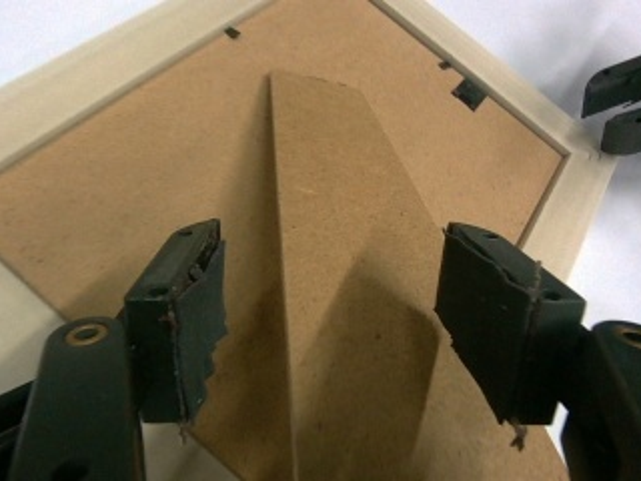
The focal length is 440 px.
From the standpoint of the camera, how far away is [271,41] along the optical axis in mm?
187

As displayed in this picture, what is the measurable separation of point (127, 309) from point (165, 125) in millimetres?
105

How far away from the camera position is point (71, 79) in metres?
0.147

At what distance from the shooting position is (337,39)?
0.661 feet

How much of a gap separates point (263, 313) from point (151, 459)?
48 millimetres

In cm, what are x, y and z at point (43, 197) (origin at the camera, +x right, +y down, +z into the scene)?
(-8.7, -1.4, 13.1)

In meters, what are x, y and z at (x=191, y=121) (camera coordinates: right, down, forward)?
(-0.048, -0.045, 0.160)

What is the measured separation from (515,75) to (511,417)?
20.1 cm

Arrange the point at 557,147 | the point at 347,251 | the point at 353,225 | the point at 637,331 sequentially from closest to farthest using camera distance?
the point at 637,331 < the point at 347,251 < the point at 353,225 < the point at 557,147

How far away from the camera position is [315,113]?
166mm

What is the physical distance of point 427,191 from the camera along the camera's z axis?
18.2 cm

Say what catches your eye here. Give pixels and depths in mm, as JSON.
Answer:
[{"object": "stand", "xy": [339, 189], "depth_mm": 139}]

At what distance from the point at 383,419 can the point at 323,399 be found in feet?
0.039

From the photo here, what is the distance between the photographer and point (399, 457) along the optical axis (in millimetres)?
78

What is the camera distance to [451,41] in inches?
8.80

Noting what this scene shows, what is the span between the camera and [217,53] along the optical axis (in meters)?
0.175

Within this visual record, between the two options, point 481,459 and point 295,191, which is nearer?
point 481,459

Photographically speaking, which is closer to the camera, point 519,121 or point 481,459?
point 481,459
